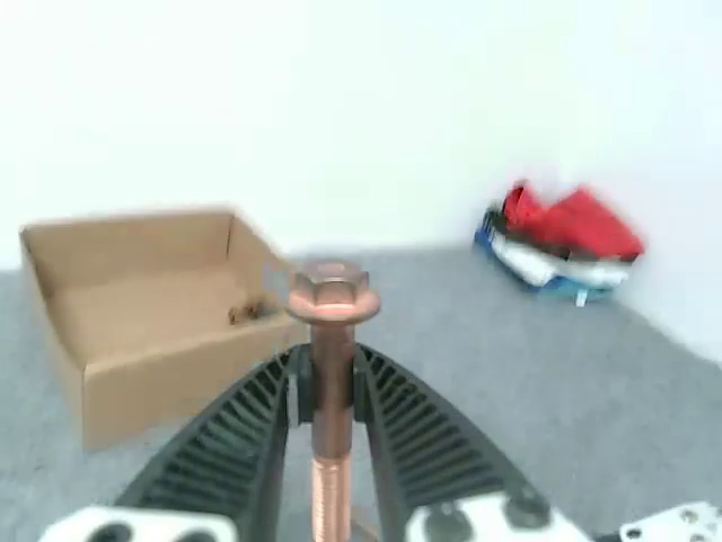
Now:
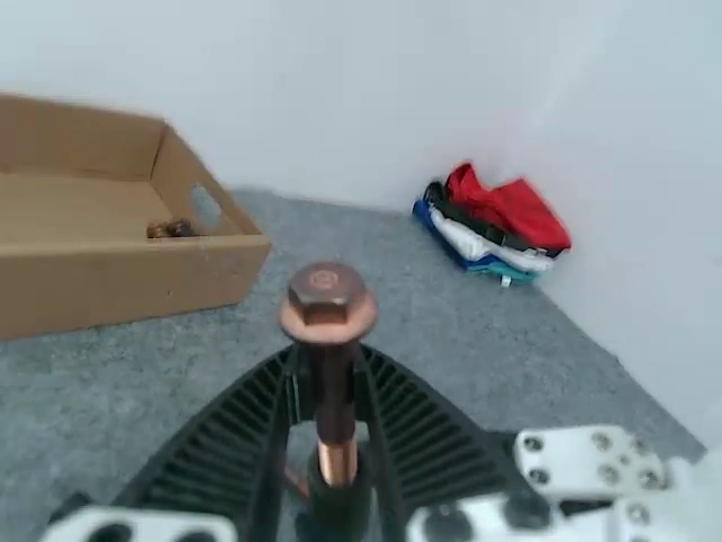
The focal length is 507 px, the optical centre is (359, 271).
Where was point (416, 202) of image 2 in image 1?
[476, 234]
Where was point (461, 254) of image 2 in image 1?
[528, 281]
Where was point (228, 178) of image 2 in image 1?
[292, 247]
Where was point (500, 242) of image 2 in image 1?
[566, 258]
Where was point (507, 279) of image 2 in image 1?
[581, 298]
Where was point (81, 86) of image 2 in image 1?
[158, 196]
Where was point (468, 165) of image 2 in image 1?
[523, 185]
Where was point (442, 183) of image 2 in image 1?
[499, 209]
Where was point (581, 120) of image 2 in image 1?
[632, 123]
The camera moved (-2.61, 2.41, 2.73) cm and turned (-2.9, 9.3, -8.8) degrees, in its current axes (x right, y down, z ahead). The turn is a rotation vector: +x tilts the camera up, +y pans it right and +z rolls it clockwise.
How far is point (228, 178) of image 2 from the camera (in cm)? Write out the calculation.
In image 1: (292, 247)
Lens distortion: small
Corrected for the turn = (292, 247) rotated by (2.9, -9.3, 8.8) degrees = (212, 203)
Parallax in y = 203 - 178 = 25 px
Pixels from centre = 203 - 271 = -68 px
Depth = (focal length · move down - pixels from centre · move ahead) / parallax = (507 · 2.41 - (-68) · 2.73) / 25 = (1221.87 - (-185.64)) / 25 = 1407.51 / 25 = 56.3 cm
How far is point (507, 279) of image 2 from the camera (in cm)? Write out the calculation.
In image 1: (581, 298)
Lens distortion: small
Corrected for the turn = (581, 298) rotated by (2.9, -9.3, 8.8) degrees = (484, 297)
Parallax in x = 484 - 507 = -23 px
Pixels from centre = 484 - 359 = 125 px
Depth = (focal length · move right - pixels from centre · move ahead) / parallax = (507 · (-2.61) - 125 · 2.73) / (-23) = (-1323.27 - 341.25) / (-23) = -1664.52 / (-23) = 72.4 cm
